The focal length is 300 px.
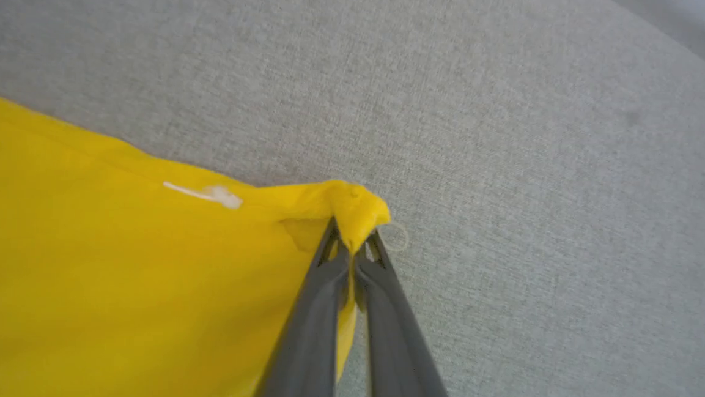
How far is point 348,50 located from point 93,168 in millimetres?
111

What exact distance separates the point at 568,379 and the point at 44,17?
0.896 ft

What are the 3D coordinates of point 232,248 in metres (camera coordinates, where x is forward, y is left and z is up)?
(0.110, 0.045, -0.019)

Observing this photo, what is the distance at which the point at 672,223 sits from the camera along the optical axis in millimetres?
161

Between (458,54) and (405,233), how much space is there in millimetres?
89

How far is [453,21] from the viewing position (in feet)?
0.476

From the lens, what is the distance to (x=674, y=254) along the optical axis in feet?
0.524

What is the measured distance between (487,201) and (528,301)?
0.159ft

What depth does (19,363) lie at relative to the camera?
0.296ft

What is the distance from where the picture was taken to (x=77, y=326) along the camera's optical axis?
0.096m

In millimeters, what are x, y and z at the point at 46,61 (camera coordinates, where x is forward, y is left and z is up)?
(105, 119, 53)

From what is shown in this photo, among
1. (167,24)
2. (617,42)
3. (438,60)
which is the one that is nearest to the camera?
(167,24)

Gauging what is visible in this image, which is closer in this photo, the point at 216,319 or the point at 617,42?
the point at 216,319

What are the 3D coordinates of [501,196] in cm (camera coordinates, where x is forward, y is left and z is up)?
(14.0, -6.8, 0.1)

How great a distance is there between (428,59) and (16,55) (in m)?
0.169

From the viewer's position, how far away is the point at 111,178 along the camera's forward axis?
0.103 meters

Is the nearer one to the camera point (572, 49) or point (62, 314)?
point (62, 314)

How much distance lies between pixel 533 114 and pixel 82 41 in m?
0.200

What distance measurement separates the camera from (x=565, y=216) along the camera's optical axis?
0.480 ft

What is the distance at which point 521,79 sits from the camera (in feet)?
0.490

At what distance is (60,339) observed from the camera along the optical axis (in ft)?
0.310

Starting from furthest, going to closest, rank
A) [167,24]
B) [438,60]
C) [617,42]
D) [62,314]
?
[617,42]
[438,60]
[167,24]
[62,314]

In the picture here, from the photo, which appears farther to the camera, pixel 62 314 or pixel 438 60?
pixel 438 60
